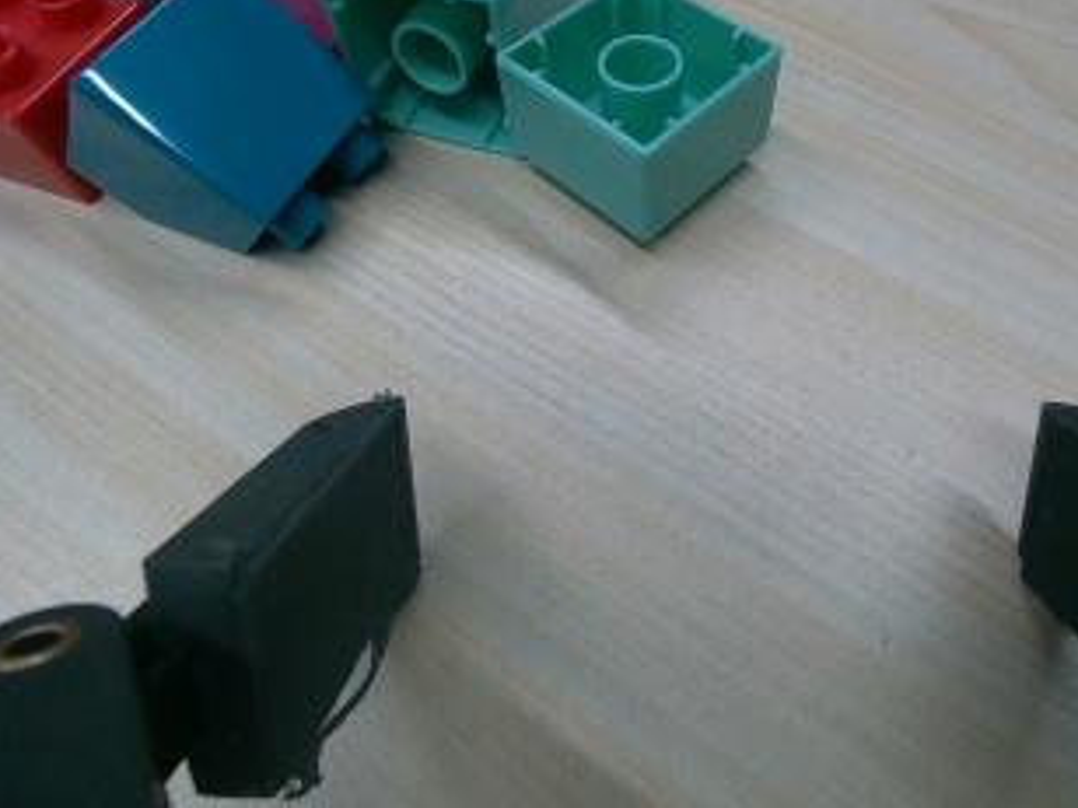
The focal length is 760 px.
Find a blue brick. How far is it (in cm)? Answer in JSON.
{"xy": [211, 127], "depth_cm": 11.2}
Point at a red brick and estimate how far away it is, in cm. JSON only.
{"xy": [1, 50], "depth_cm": 12.3}
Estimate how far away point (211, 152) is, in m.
0.11
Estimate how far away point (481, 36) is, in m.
0.12
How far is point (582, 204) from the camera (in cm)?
13.3
